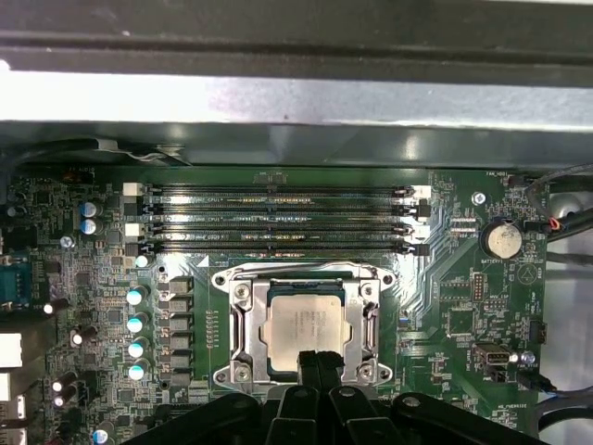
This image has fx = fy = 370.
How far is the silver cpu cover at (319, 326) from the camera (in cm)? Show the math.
Real size ≈ 8.2 cm
Edges: (230, 328), (378, 325)
Size in pixels = √((378 - 230)² + (328 - 325)²) = 148 px
Depth = focal length × real size / size in pixels = 370 × 8.2 / 148 = 20.5 cm
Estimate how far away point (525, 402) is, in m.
0.221
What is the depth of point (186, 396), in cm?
20.7
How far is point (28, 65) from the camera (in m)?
0.051
